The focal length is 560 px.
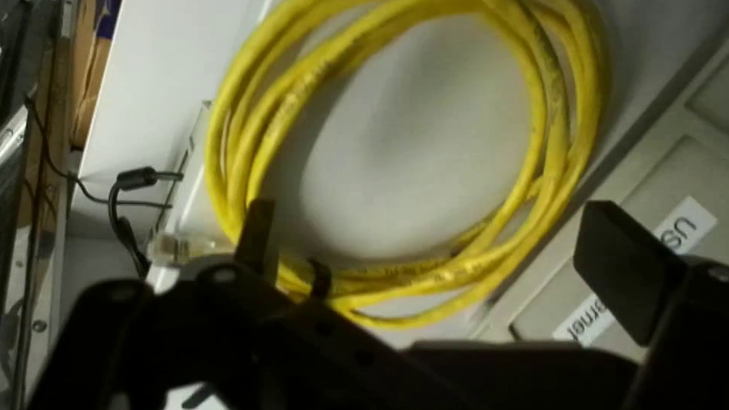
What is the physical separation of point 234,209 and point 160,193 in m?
0.342

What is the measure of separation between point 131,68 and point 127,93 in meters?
0.025

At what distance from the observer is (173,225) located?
0.197 m

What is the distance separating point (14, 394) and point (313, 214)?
1.008ft

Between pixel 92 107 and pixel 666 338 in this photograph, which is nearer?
pixel 666 338

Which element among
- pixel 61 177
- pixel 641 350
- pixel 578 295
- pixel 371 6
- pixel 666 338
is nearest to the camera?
pixel 666 338

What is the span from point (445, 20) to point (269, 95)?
61 mm

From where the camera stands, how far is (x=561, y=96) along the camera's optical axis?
190 millimetres

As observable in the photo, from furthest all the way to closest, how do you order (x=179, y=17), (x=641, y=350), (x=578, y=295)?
1. (x=179, y=17)
2. (x=578, y=295)
3. (x=641, y=350)

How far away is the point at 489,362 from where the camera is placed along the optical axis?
0.094m

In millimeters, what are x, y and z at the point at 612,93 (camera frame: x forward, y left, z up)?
(225, -97, 44)

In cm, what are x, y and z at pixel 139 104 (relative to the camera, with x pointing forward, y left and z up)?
(48.7, 20.3, 9.1)

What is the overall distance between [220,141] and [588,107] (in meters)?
0.125

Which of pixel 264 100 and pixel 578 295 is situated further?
pixel 578 295

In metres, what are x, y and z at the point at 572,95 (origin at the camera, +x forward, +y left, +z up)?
(0.205, -0.074, 0.040)

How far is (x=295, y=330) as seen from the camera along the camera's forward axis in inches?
3.50

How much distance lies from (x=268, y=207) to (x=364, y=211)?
0.226 ft

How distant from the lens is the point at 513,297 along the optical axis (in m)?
0.228

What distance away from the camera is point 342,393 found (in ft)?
0.260

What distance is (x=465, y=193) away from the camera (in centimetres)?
22.2

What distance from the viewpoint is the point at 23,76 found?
0.880m

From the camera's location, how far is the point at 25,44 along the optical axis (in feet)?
3.287

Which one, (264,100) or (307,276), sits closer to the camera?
(264,100)
